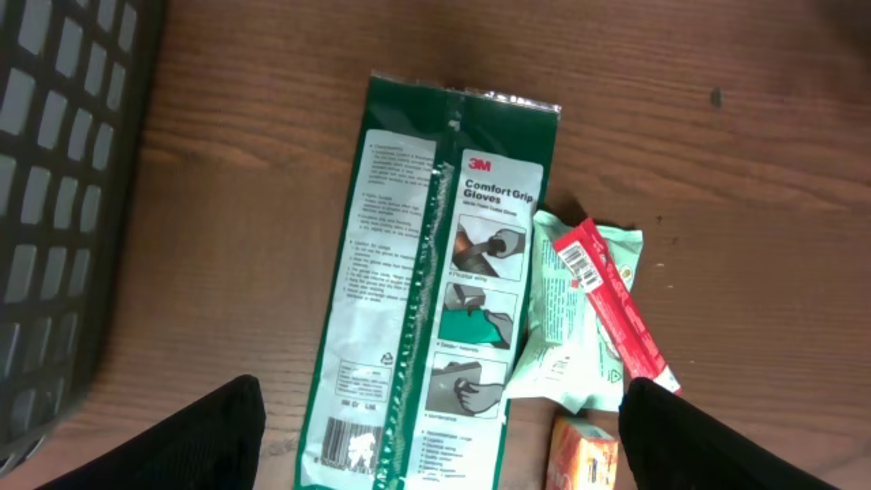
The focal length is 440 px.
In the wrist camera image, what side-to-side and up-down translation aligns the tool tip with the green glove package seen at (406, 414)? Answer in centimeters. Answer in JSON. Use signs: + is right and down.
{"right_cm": -2.1, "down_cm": 15.4}
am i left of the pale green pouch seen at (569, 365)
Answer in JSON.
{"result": true}
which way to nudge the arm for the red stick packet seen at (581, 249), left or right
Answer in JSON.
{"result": "right"}
